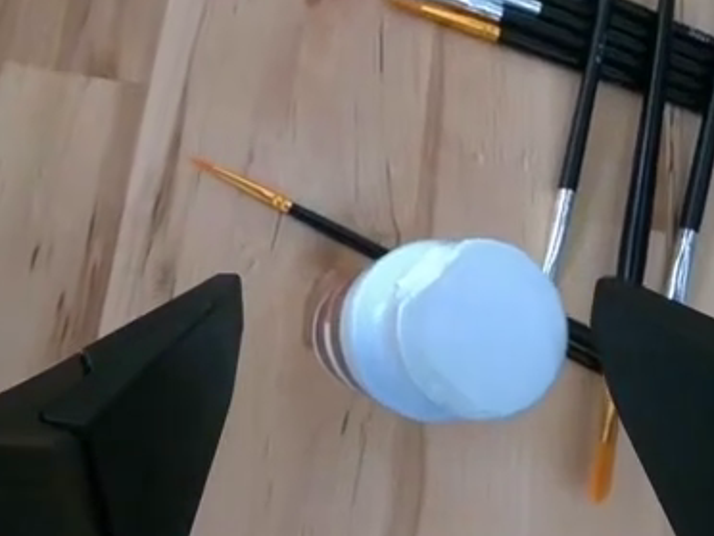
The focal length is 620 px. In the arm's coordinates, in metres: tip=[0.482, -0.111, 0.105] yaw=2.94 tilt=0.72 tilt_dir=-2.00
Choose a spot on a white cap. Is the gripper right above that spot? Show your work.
White cap: at (457, 327)
Spot straight below the gripper: (418, 315)
Gap right in the image: about 0.001 m
Gap up in the image: about -0.005 m
Image right, in the arm's axes = (cos(yaw), sin(yaw)) = (cos(2.94), sin(2.94)) = (-0.980, 0.200)
Image up, in the arm's axes = (-sin(yaw), cos(yaw)) = (-0.200, -0.980)
Move = gap right * image right + gap up * image up = 0.001 * (-0.980, 0.200) + (-0.005) * (-0.200, -0.980) = (0.000, 0.005) m
Target = tip + move = (0.482, -0.111) + (0.000, 0.005) = (0.482, -0.106) m
Length of the move = sqrt(0.000^2 + 0.005^2) = 0.005 m
Lined up (within 0.02 m)? 0.005 < 0.02, so yes
